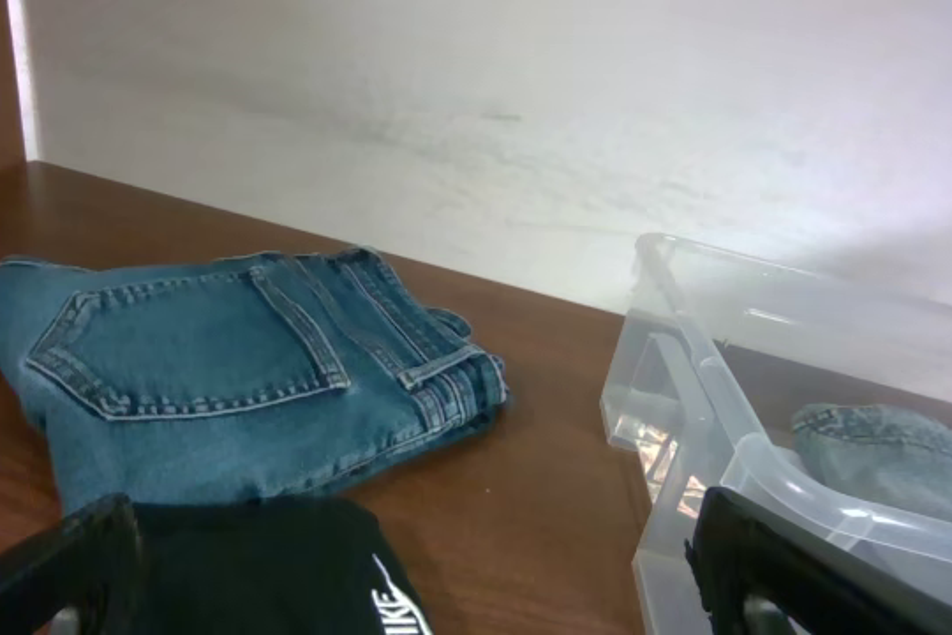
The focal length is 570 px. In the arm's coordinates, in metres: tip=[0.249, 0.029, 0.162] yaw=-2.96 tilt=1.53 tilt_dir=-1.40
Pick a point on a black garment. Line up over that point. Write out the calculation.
Black garment: pixel (282, 567)
Spot straight below the gripper: below the picture
Error right in the picture ≈ -0.031 m
Error up in the picture ≈ 0.095 m
Picture right, in the arm's axes = (cos(yaw), sin(yaw)) = (cos(-2.96), sin(-2.96)) = (-0.984, -0.181)
Picture up, in the arm's axes = (-sin(yaw), cos(yaw)) = (0.181, -0.984)
Move = error right × picture right + error up × picture up = -0.031 × (-0.984, -0.181) + 0.095 × (0.181, -0.984) = (0.048, -0.088) m
New position = tip + move = (0.249, 0.029) + (0.048, -0.088) = (0.297, -0.059) m
Distance to move = √(0.048² + (-0.088)²) = 0.100 m
Lined up before the move (within 0.02 m)? 0.100 ≥ 0.02, so no
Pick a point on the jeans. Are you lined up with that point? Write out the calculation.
Jeans: pixel (235, 380)
Spot straight below the gripper: below the picture
Error right in the picture ≈ -0.079 m
Error up in the picture ≈ 0.189 m
Picture right, in the arm's axes = (cos(yaw), sin(yaw)) = (cos(-2.96), sin(-2.96)) = (-0.984, -0.181)
Picture up, in the arm's axes = (-sin(yaw), cos(yaw)) = (0.181, -0.984)
Move = error right × picture right + error up × picture up = -0.079 × (-0.984, -0.181) + 0.189 × (0.181, -0.984) = (0.112, -0.172) m
New position = tip + move = (0.249, 0.029) + (0.112, -0.172) = (0.361, -0.143) m
Distance to move = √(0.112² + (-0.172)²) = 0.205 m
Lined up (within 0.02 m)? 0.205 ≥ 0.02, so no
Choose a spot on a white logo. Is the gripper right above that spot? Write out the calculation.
White logo: pixel (399, 602)
Spot straight below the gripper: below the picture
Error right in the picture ≈ 0.020 m
Error up in the picture ≈ 0.086 m
Picture right, in the arm's axes = (cos(yaw), sin(yaw)) = (cos(-2.96), sin(-2.96)) = (-0.984, -0.181)
Picture up, in the arm's axes = (-sin(yaw), cos(yaw)) = (0.181, -0.984)
Move = error right × picture right + error up × picture up = 0.020 × (-0.984, -0.181) + 0.086 × (0.181, -0.984) = (-0.004, -0.088) m
New position = tip + move = (0.249, 0.029) + (-0.004, -0.088) = (0.245, -0.059) m
Distance to move = √((-0.004)² + (-0.088)²) = 0.088 m
Lined up (within 0.02 m)? 0.088 ≥ 0.02, so no
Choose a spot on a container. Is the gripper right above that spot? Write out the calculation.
Container: pixel (757, 337)
Spot straight below the gripper: below the picture
Error right in the picture ≈ 0.272 m
Error up in the picture ≈ 0.300 m
Picture right, in the arm's axes = (cos(yaw), sin(yaw)) = (cos(-2.96), sin(-2.96)) = (-0.984, -0.181)
Picture up, in the arm's axes = (-sin(yaw), cos(yaw)) = (0.181, -0.984)
Move = error right × picture right + error up × picture up = 0.272 × (-0.984, -0.181) + 0.300 × (0.181, -0.984) = (-0.213, -0.344) m
New position = tip + move = (0.249, 0.029) + (-0.213, -0.344) = (0.036, -0.315) m
Distance to move = √((-0.213)² + (-0.344)²) = 0.405 m
Lined up (within 0.02 m)? 0.405 ≥ 0.02, so no
